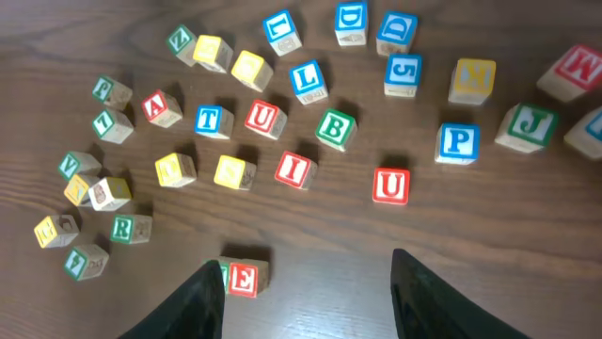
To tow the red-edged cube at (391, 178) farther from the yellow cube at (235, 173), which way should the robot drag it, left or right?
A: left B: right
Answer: B: right
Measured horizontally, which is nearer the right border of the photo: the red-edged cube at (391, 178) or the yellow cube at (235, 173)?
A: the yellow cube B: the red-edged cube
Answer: B: the red-edged cube
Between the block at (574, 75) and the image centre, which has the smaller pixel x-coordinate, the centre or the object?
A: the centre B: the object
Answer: A: the centre
